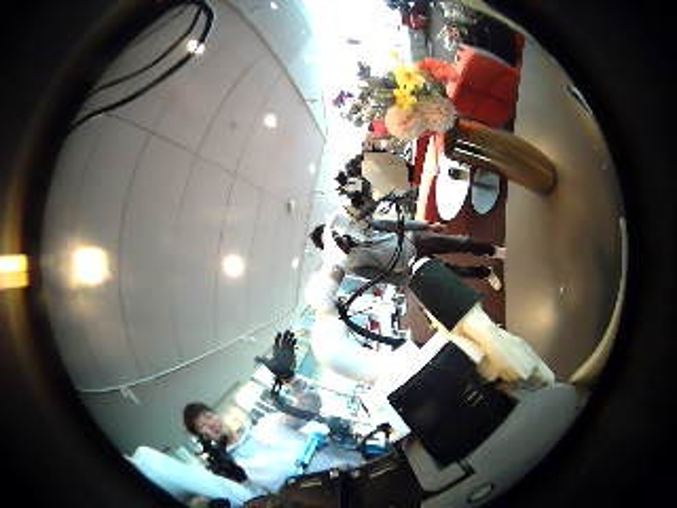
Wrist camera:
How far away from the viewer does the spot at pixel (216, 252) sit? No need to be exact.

About 169 cm.

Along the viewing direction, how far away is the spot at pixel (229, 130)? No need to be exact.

Roughly 144 cm from the viewpoint.

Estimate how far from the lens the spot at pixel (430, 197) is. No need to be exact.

The spot at pixel (430, 197) sits about 225 cm away.

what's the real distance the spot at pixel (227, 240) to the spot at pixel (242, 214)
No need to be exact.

Estimated: 41 cm.

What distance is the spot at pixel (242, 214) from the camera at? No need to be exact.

About 198 cm.

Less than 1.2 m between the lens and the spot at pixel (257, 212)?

No

